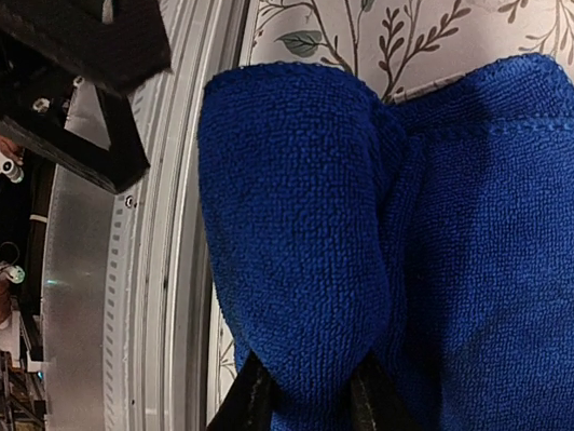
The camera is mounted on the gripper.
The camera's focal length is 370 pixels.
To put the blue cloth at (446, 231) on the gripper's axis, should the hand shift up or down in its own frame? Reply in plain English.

To aim directly at the blue cloth at (446, 231), the end effector must shift, in its own frame, up.

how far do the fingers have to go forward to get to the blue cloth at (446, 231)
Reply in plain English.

Measured along the approach axis, the fingertips are short of the blue cloth by 17 mm.

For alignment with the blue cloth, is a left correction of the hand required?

No.

